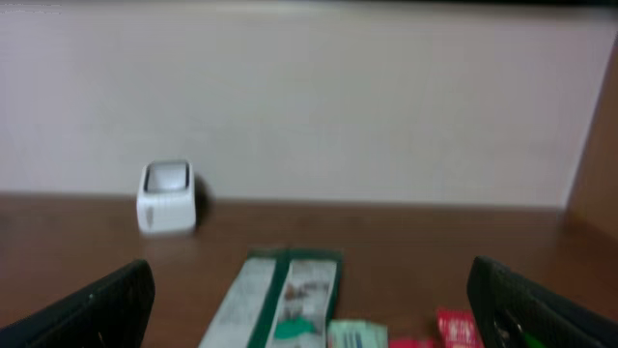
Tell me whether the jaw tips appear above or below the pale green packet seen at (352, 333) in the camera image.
Above
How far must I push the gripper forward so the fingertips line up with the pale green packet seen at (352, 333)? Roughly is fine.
Roughly 14 cm
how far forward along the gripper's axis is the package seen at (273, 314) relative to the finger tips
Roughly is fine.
Roughly 17 cm
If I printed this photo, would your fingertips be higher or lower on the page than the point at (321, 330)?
Higher
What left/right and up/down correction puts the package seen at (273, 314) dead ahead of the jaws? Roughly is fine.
4 cm to the left, 21 cm down
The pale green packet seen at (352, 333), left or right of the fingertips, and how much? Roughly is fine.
4 cm to the right
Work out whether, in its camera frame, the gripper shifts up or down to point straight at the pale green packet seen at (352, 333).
Down
